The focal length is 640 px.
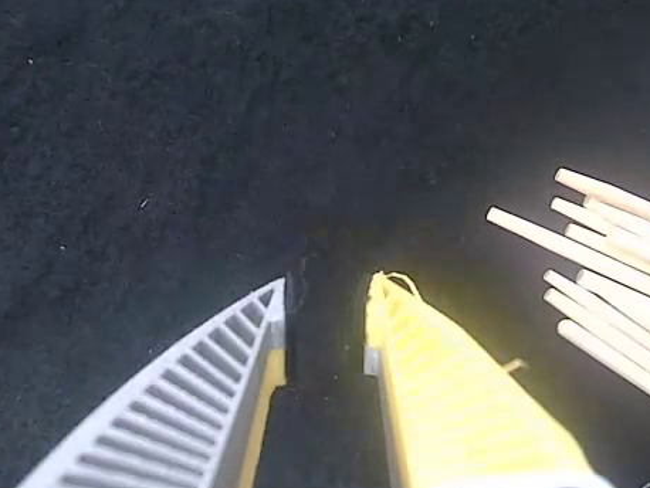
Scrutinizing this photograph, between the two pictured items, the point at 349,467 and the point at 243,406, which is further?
the point at 349,467

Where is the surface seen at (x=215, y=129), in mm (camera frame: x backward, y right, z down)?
(-200, -34, -35)

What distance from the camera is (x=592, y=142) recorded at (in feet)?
0.661

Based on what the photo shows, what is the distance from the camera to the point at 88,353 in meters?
0.198

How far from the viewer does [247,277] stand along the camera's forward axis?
0.199 meters

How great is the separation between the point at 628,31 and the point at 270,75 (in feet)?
0.383

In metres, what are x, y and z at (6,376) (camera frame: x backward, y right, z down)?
(-0.197, -0.093, 0.039)

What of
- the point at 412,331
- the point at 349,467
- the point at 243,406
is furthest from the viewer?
the point at 349,467

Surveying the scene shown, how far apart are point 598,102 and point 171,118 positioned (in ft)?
0.444

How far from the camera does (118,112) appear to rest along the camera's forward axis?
20.0cm

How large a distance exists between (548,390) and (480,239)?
5.1 centimetres

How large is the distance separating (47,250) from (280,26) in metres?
0.098

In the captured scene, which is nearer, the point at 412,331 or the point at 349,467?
the point at 412,331

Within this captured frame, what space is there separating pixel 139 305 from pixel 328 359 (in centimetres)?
5.9

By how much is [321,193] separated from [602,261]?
0.090m

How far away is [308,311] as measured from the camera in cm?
19.9

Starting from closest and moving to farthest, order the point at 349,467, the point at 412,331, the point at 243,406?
1. the point at 243,406
2. the point at 412,331
3. the point at 349,467

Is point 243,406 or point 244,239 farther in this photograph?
point 244,239

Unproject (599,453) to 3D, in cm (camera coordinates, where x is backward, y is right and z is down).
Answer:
(-19.8, 8.4, 6.4)

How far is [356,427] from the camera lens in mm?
198

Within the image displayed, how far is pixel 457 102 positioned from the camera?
201mm

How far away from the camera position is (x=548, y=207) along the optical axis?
201mm

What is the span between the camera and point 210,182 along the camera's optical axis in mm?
200
